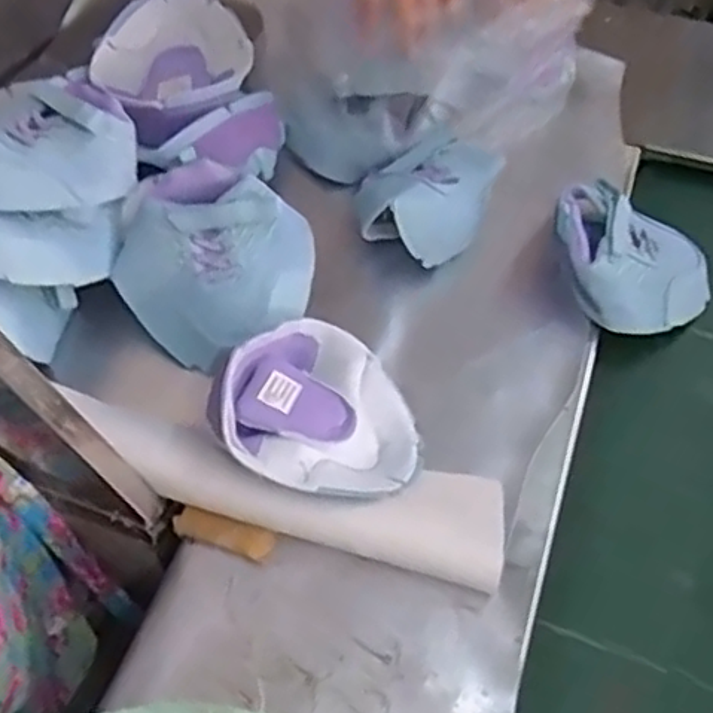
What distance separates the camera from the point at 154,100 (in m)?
0.754

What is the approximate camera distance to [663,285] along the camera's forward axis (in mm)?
720

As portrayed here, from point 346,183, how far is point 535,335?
226 mm

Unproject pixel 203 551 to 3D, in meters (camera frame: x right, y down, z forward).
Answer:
(-0.105, 0.134, 0.595)

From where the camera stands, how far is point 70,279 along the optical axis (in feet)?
2.129

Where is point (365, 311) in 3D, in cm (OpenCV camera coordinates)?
(0.8, -3.9, 74.1)

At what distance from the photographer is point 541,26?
71.1 cm

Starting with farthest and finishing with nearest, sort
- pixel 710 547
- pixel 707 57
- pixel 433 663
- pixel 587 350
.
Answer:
pixel 707 57 > pixel 587 350 > pixel 710 547 > pixel 433 663

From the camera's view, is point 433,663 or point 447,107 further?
point 447,107

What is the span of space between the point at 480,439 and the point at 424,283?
167 millimetres

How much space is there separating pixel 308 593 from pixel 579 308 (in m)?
0.329

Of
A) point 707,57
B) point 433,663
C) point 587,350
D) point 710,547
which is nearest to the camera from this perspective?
point 433,663

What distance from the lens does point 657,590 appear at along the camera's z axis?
0.607 metres

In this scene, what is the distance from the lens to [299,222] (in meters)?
0.681

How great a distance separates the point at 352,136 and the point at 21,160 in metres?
0.285

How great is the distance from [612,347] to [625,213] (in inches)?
4.51

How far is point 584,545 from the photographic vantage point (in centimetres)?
62.0

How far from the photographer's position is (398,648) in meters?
0.561

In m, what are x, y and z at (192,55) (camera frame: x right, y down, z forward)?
(-0.148, -0.273, 0.775)

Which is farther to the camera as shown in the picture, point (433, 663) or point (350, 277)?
point (350, 277)

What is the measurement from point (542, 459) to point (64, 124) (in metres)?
0.446

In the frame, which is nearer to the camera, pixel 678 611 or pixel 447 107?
pixel 678 611

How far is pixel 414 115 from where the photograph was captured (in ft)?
2.483
